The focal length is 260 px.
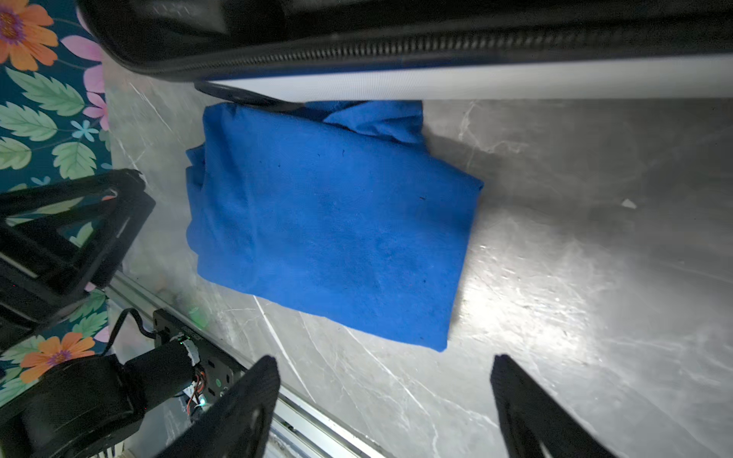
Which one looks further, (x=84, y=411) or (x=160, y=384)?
(x=160, y=384)

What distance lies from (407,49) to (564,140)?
121 millimetres

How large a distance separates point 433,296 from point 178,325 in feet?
1.300

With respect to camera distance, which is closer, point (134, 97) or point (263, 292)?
point (263, 292)

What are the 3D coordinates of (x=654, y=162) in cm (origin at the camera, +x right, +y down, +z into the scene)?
(13.5, -2.8, 12.6)

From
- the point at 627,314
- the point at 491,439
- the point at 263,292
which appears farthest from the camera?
the point at 263,292

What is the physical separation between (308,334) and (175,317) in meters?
0.269

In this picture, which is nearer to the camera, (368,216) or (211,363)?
(368,216)

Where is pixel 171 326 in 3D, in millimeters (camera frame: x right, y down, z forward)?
(-308, 144, 374)

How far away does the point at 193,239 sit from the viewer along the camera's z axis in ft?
0.908

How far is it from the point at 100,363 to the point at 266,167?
0.940ft

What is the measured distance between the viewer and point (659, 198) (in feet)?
0.418

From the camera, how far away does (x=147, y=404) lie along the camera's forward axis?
300 millimetres

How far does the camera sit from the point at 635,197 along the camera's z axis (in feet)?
0.431

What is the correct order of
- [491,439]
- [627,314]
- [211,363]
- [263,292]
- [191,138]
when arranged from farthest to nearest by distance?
[211,363]
[191,138]
[263,292]
[491,439]
[627,314]

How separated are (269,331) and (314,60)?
28.1cm

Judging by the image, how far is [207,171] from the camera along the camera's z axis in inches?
9.71

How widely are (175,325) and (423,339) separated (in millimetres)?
386

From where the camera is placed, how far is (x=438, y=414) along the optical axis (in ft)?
0.658

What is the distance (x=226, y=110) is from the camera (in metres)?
0.225

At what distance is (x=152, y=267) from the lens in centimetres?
40.5

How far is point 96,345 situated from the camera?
1.695 feet

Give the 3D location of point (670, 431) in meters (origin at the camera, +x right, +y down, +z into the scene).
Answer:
(0.156, 0.107, 0.138)
